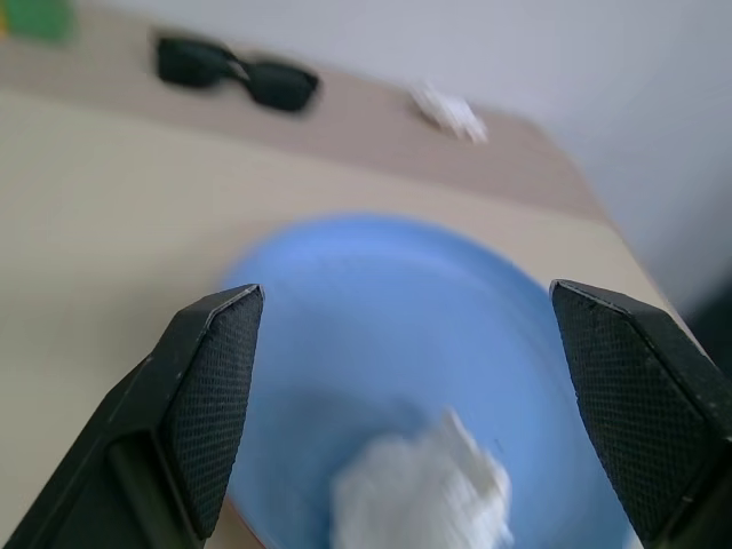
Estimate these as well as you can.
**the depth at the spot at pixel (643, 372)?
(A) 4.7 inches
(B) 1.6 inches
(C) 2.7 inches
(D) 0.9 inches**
C

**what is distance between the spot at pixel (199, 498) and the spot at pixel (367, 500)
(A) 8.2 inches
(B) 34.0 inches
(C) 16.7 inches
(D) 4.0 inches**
D

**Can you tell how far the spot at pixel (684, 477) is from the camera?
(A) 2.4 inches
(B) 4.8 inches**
A

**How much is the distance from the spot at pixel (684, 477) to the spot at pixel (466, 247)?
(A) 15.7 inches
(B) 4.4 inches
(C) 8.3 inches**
C

